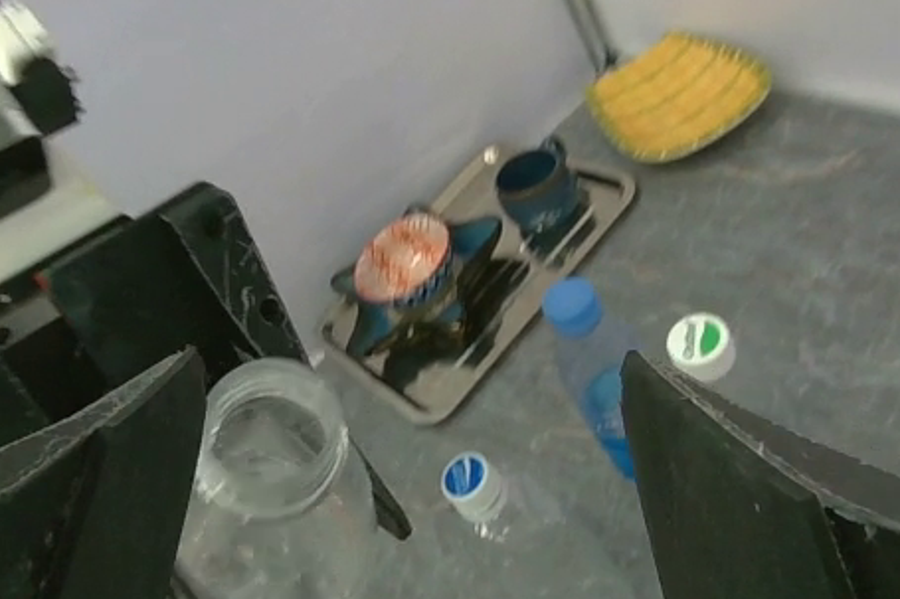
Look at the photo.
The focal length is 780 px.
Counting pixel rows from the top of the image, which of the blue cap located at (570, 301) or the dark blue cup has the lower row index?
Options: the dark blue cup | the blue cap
the dark blue cup
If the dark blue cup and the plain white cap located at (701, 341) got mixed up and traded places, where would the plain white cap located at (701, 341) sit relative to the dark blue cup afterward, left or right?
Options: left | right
left
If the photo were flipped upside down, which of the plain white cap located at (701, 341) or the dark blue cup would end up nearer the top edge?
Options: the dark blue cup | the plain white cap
the plain white cap
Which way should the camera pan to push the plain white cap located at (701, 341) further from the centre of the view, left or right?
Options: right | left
left
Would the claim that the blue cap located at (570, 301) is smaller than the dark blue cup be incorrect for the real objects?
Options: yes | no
no
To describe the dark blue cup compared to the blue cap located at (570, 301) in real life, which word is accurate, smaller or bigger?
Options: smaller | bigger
bigger
